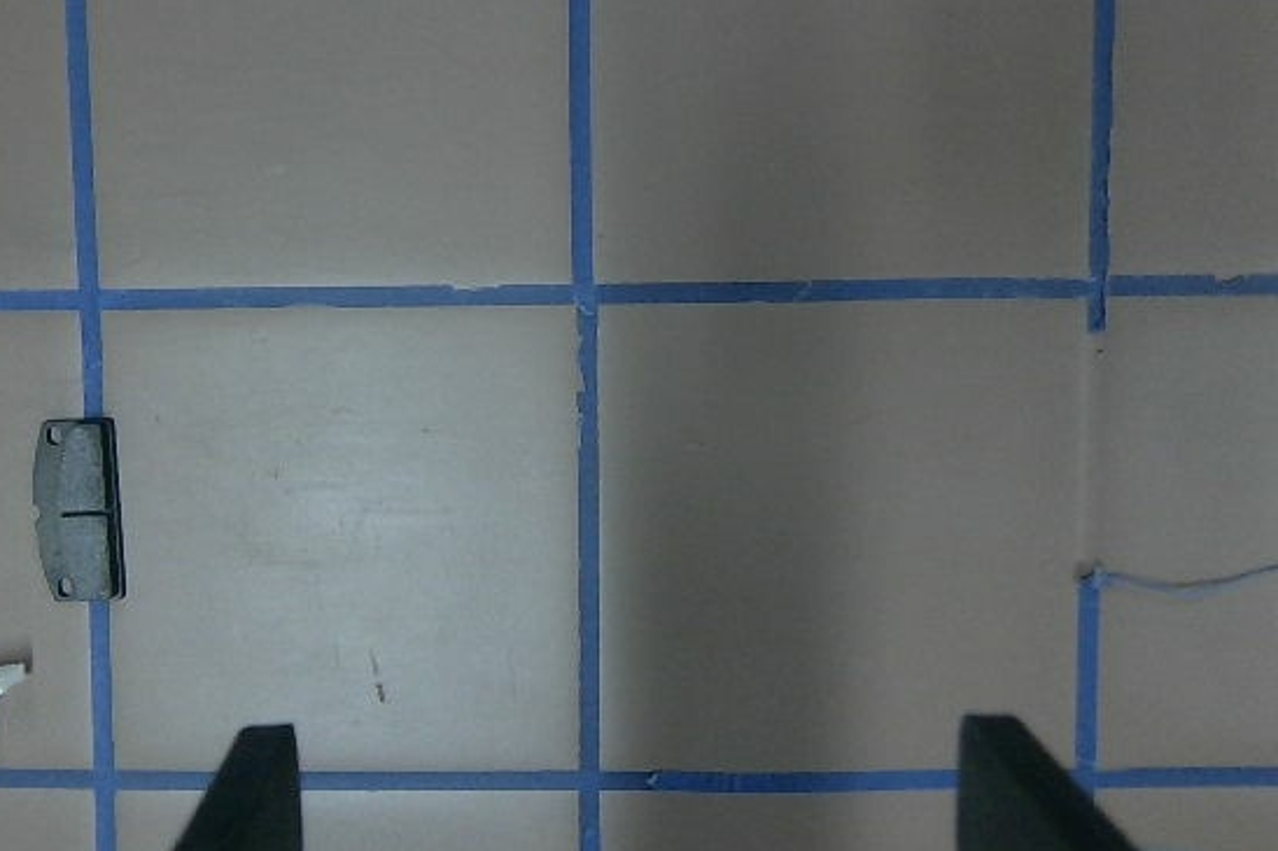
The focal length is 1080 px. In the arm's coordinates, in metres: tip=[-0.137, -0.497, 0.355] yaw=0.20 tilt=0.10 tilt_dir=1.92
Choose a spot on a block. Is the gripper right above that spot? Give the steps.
Block: at (78, 509)
Going straight down, the gripper lands at: (582, 460)
Gap right in the image ≈ -0.243 m
Gap up in the image ≈ -0.018 m
Image right, in the arm's axes = (cos(yaw), sin(yaw)) = (cos(0.20), sin(0.20)) = (0.980, 0.199)
Image up, in the arm's axes = (-sin(yaw), cos(yaw)) = (-0.199, 0.980)
Move = gap right · image right + gap up · image up = -0.243 · (0.980, 0.199) + (-0.018) · (-0.199, 0.980) = (-0.235, -0.066) m
New position = tip + move = (-0.137, -0.497) + (-0.235, -0.066) = (-0.372, -0.563) m
Length of the move = √((-0.235)² + (-0.066)²) = 0.244 m
Lined up (within 0.02 m)? 0.244 ≥ 0.02, so no
